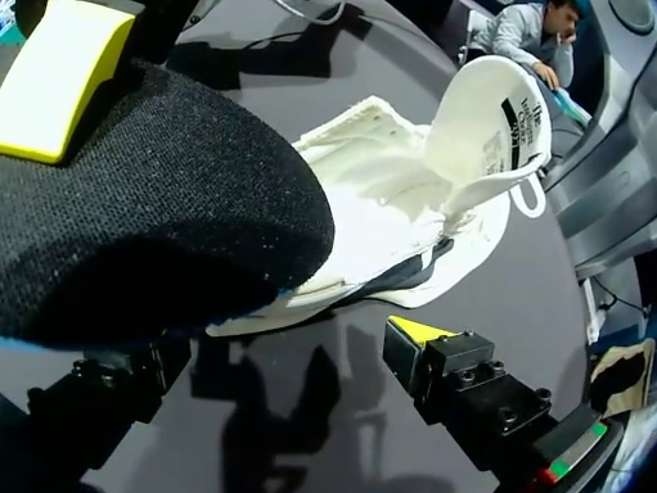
Looking at this photo, what's the depth of the insole at pixel x=117, y=200?
3.7cm

How far away does the spot at pixel x=230, y=347 sit from the point where this was shot?
17.4cm

What distance is the spot at pixel x=468, y=154 from the camera at?
12.4cm

Farther one, the spot at pixel x=81, y=172 or the spot at pixel x=338, y=289?
The spot at pixel x=338, y=289

Which is closest to the camera between the spot at pixel x=341, y=387 and the spot at pixel x=473, y=339?
The spot at pixel x=473, y=339

